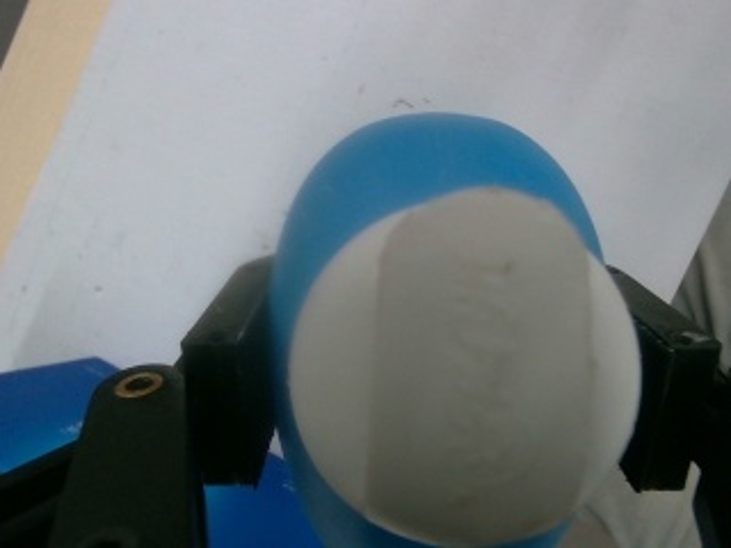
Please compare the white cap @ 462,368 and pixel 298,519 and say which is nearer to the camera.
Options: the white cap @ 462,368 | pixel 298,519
the white cap @ 462,368
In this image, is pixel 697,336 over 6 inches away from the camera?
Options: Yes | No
No
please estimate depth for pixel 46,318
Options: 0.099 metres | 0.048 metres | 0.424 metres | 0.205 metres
0.424 metres
